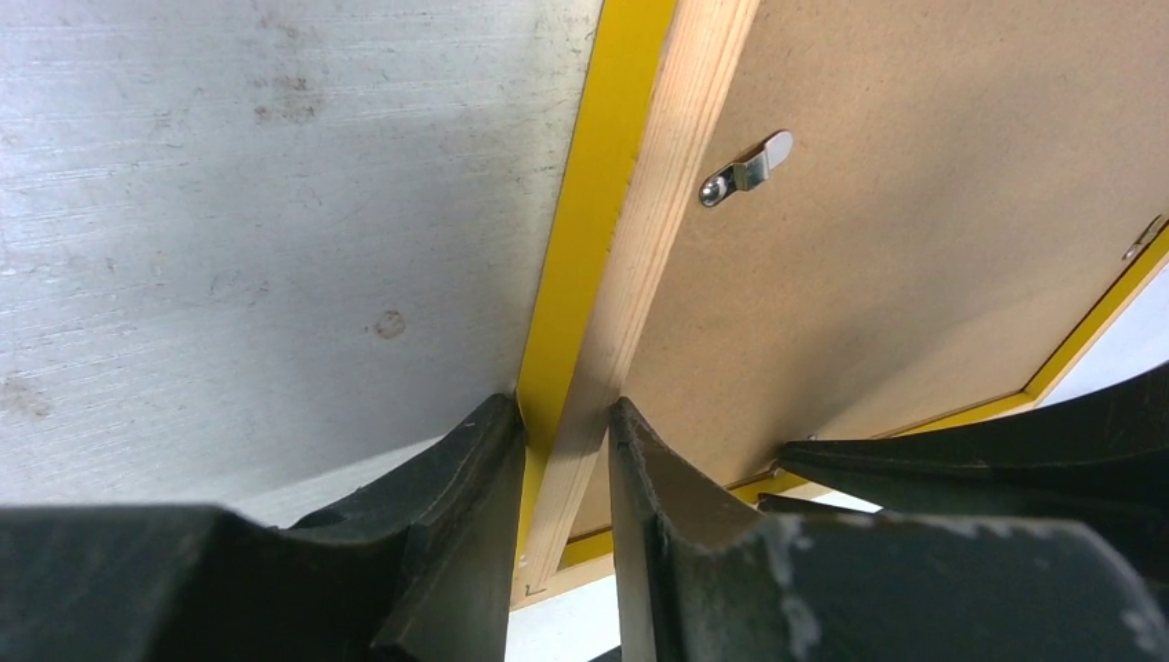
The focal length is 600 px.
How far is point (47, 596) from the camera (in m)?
0.031
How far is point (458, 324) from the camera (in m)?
0.128
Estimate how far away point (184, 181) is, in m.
0.087
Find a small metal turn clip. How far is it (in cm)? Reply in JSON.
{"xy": [746, 168], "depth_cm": 12.7}
